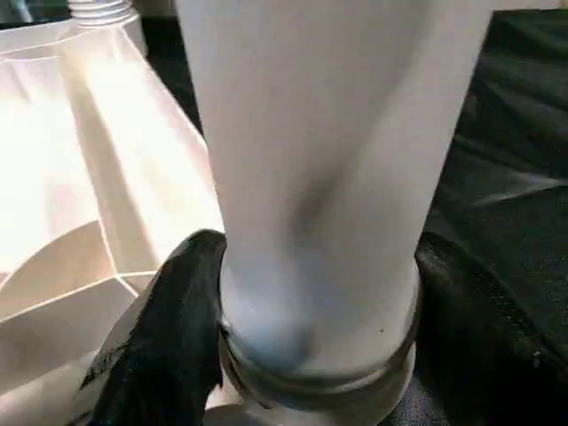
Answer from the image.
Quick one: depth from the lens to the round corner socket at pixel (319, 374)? Estimated at 7.8 centimetres.
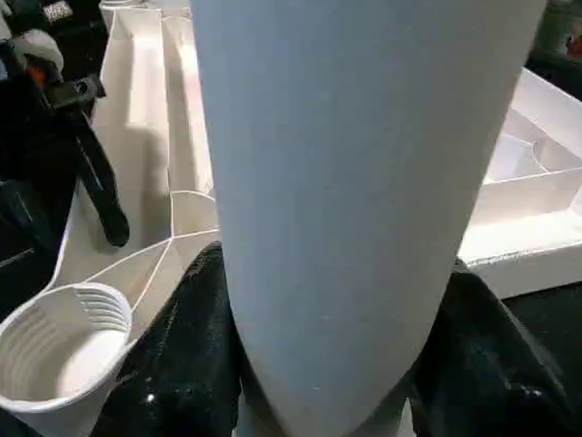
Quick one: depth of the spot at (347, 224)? Estimated at 5.2 centimetres.
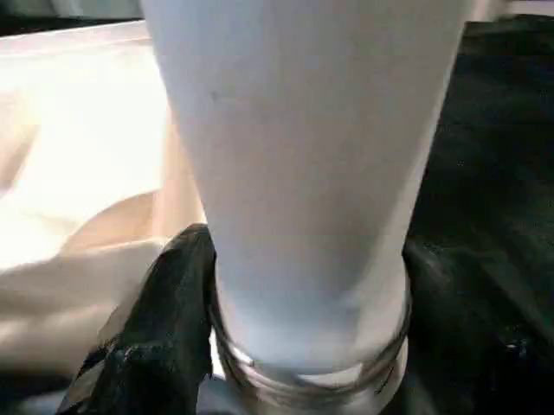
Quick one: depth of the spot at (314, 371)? Estimated at 7.9 centimetres.
